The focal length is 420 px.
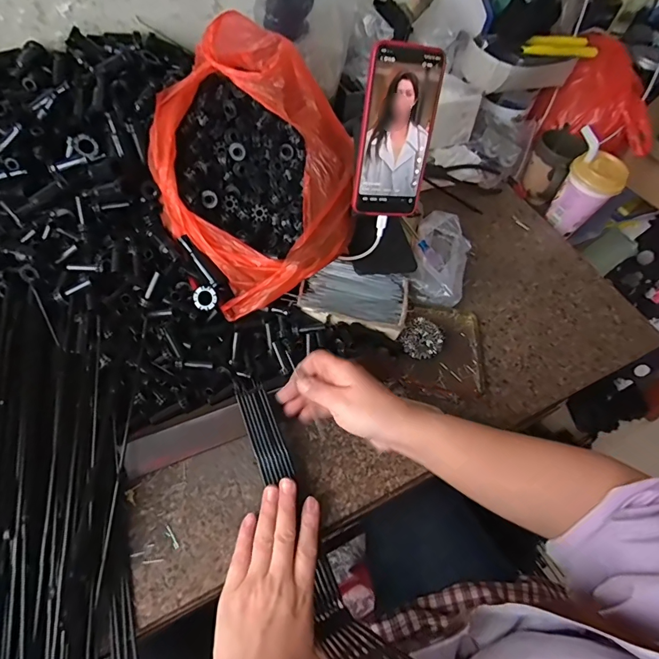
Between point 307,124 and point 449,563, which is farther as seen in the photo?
point 449,563

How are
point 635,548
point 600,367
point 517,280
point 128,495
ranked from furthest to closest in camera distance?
point 517,280
point 600,367
point 128,495
point 635,548

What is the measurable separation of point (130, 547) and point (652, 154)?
1.020m

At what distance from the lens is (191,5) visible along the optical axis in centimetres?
59.0

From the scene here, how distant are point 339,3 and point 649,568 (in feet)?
2.267

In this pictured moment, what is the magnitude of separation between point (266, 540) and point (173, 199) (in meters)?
0.347

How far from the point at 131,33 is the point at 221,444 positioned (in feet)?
1.851

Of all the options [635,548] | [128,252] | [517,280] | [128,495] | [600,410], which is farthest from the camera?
[600,410]

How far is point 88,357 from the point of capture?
0.390 m

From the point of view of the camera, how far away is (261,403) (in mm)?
410

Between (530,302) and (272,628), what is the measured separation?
19.52 inches

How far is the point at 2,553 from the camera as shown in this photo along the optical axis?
31.3 centimetres

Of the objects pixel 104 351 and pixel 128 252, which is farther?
pixel 128 252

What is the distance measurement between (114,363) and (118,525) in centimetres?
14.5

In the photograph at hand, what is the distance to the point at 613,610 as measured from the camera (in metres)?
0.253

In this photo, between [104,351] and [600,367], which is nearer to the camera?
[104,351]

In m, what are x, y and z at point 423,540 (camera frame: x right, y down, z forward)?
(0.125, 0.281, 0.556)

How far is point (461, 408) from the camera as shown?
1.561 ft

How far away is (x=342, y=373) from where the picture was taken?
36.5cm

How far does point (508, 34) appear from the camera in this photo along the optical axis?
74.5cm

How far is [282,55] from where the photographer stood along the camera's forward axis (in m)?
0.423

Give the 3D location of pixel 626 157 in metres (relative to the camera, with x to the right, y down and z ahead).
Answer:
(0.531, -0.308, 0.747)

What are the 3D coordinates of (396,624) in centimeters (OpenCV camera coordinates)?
(7.7, 33.5, 47.5)
